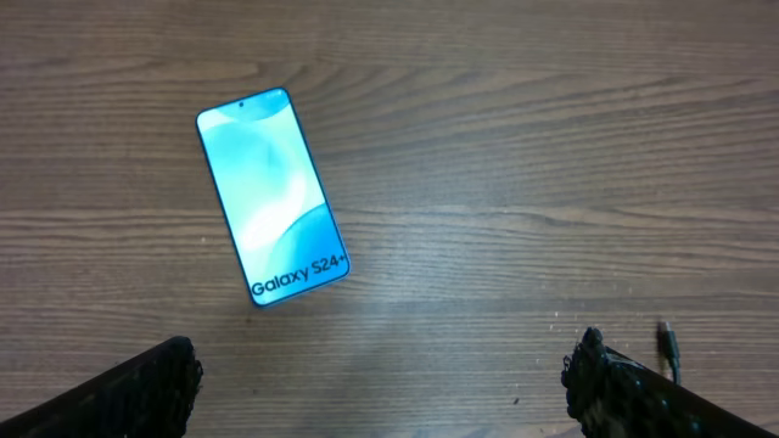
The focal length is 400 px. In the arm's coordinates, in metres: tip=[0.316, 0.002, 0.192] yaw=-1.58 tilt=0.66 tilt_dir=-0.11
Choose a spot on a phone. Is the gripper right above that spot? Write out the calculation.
Phone: at (273, 196)
Spot straight below the gripper: (366, 319)
Error right in the image ≈ -0.071 m
Error up in the image ≈ 0.087 m
Image right, in the arm's axes = (cos(yaw), sin(yaw)) = (cos(-1.58), sin(-1.58)) = (-0.009, -1.000)
Image up, in the arm's axes = (-sin(yaw), cos(yaw)) = (1.000, -0.009)
Move = error right × image right + error up × image up = -0.071 × (-0.009, -1.000) + 0.087 × (1.000, -0.009) = (0.088, 0.070) m
Target = tip + move = (0.316, 0.002) + (0.088, 0.070) = (0.404, 0.072) m
Length of the move = √(0.088² + 0.070²) = 0.112 m
Lined up (within 0.02 m)? 0.112 ≥ 0.02, so no
